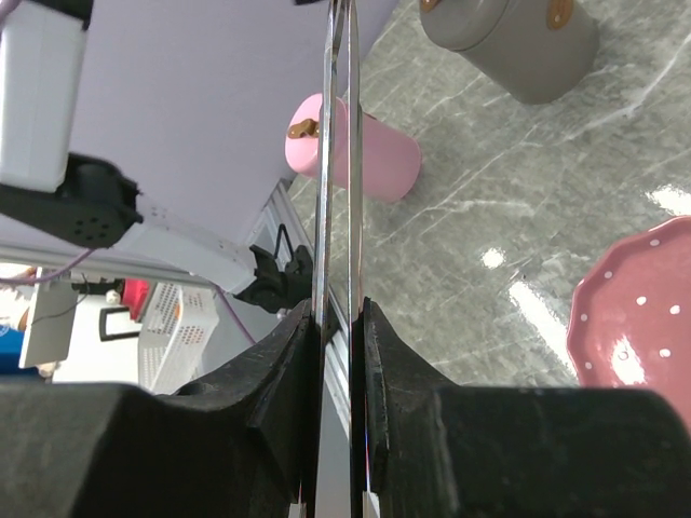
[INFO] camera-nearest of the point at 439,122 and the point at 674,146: the point at 674,146
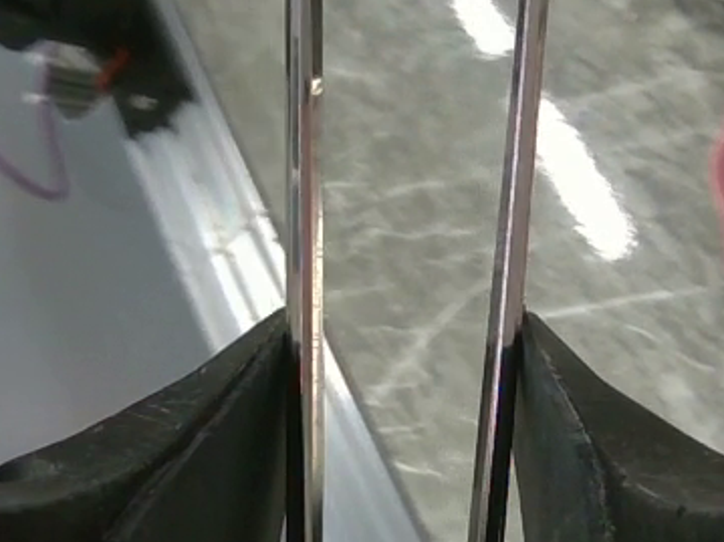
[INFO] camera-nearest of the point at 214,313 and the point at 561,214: the point at 561,214
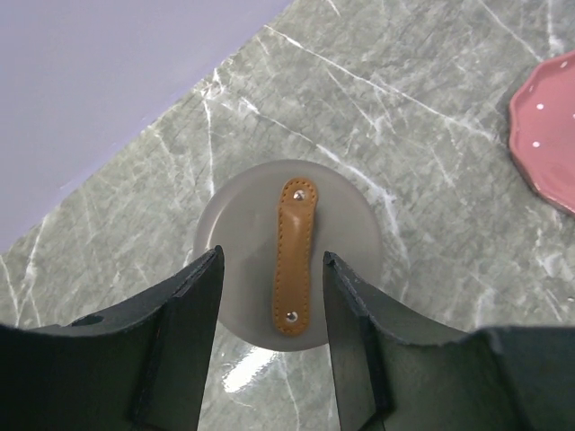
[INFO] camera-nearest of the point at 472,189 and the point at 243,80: the point at 472,189
